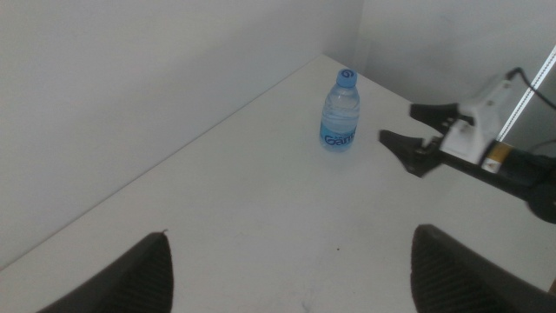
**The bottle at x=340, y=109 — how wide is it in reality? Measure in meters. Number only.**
0.061

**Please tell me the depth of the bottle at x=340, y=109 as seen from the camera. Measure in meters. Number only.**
0.640

